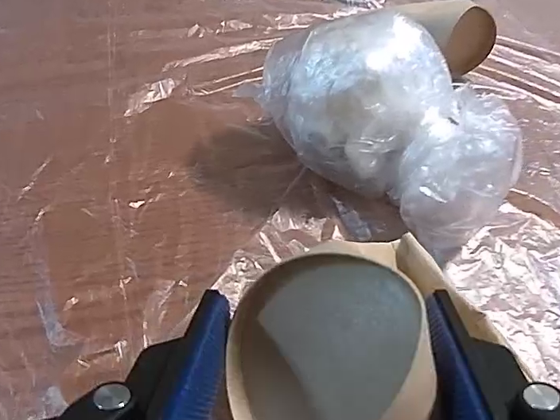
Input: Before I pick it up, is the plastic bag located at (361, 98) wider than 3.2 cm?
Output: Yes
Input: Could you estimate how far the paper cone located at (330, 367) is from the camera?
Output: 9 cm
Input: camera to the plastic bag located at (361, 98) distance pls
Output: 19 cm
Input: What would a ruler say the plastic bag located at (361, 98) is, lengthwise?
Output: 11 cm
